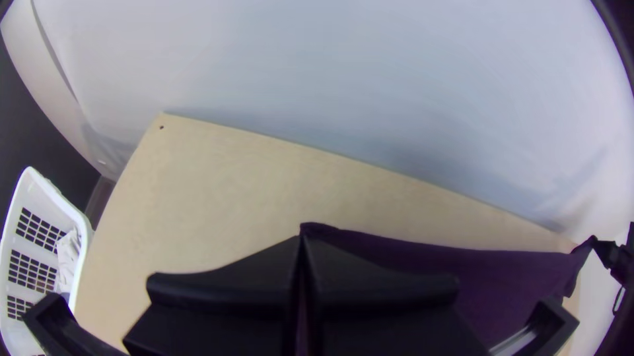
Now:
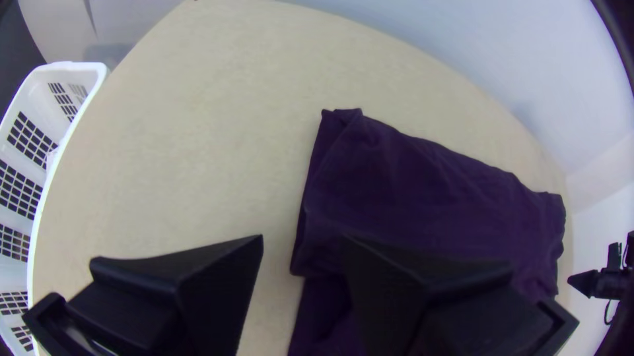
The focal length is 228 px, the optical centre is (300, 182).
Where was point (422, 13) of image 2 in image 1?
[446, 138]
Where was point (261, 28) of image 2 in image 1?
[231, 204]
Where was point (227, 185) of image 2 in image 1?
out of view
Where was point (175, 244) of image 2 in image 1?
out of view
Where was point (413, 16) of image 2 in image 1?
[433, 143]
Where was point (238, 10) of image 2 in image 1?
[205, 160]
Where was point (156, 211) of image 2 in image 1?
out of view
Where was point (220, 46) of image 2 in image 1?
[186, 239]
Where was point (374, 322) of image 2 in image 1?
on the gripper
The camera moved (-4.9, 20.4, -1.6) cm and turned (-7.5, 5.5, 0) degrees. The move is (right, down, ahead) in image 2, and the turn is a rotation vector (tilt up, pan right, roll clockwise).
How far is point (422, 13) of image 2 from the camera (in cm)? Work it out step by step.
Match in image 1: (446, 138)
Lens distortion: too large to triangulate
Depth by eye ≈ 27.1 cm
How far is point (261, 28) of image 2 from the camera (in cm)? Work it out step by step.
Match in image 1: (231, 204)
Lens distortion: too large to triangulate
Depth by eye ≈ 25.9 cm
